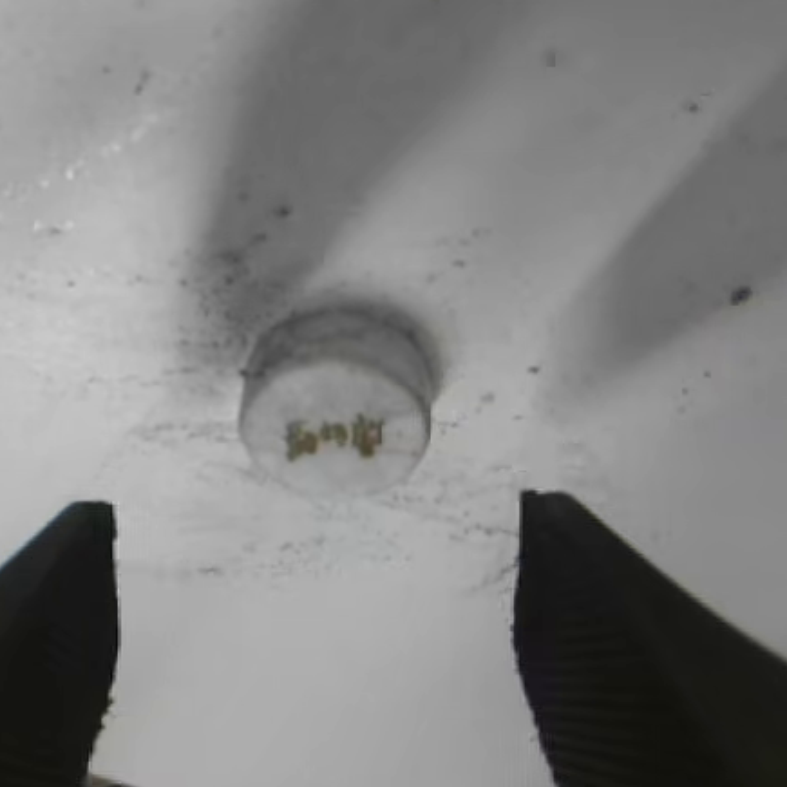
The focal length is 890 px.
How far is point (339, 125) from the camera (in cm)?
11.3
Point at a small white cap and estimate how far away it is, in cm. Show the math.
Location: (339, 398)
Edge pixels: (241, 400), (433, 400)
Apparent size = 433 − 241 = 192 px
True size ≈ 2.8 cm
Depth = focal length × true size / apparent size = 890 × 2.8 / 192 = 13.0 cm
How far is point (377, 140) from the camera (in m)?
0.113
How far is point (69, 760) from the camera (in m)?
0.101
